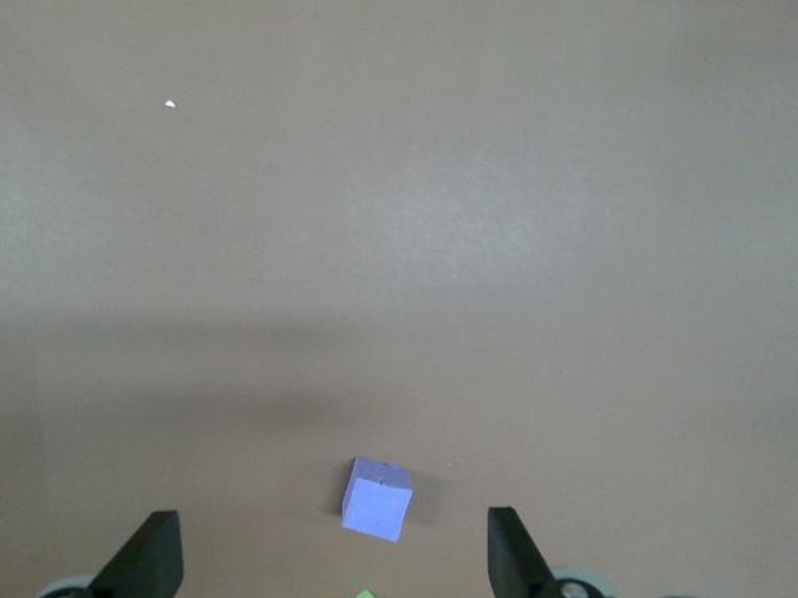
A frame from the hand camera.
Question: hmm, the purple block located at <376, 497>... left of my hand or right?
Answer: I'd say right.

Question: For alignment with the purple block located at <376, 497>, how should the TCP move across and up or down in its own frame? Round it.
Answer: The gripper should go 0.02 m to the right and 0.16 m down.

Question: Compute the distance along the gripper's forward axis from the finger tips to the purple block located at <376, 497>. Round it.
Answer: Roughly 0.36 m.

